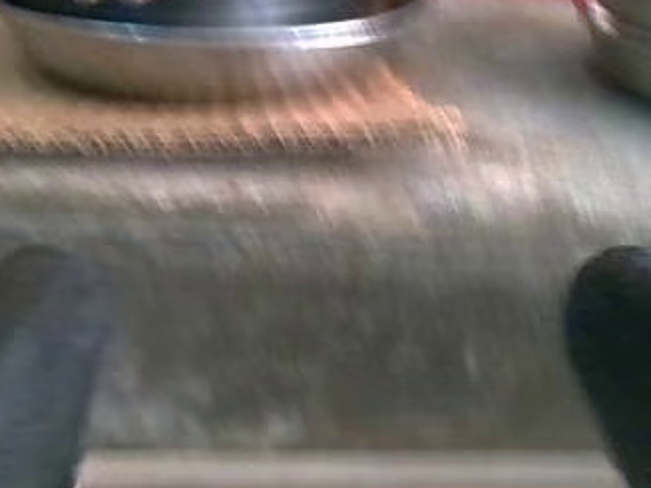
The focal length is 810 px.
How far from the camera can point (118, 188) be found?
20.7cm

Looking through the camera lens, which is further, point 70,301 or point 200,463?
point 200,463

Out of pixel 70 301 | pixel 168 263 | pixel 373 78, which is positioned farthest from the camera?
pixel 373 78

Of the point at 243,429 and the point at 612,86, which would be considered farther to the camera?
the point at 612,86

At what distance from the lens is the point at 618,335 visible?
0.304 feet

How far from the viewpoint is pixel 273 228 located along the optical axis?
0.202 m

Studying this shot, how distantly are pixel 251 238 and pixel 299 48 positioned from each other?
6.4 centimetres

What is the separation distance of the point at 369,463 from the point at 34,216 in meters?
0.118

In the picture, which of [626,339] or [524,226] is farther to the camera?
[524,226]

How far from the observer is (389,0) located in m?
0.261

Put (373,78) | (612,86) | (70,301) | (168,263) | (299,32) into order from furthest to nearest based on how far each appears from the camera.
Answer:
(612,86) > (373,78) > (299,32) > (168,263) > (70,301)

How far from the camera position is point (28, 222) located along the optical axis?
19.2 centimetres

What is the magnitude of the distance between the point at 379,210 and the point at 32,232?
8.8 cm

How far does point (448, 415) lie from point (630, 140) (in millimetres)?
117

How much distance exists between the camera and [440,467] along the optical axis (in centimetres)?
24.3

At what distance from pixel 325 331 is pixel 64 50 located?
0.113 m

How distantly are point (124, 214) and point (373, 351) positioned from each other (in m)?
0.075

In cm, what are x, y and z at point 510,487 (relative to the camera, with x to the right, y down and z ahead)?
(5.5, 7.3, 25.1)

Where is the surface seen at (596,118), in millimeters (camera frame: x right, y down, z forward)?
(97, -46, 298)

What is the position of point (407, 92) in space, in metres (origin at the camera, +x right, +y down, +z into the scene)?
(0.028, -0.052, 0.278)

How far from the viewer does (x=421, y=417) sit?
0.232 metres

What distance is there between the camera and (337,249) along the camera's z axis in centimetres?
20.4

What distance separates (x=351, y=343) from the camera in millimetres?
217
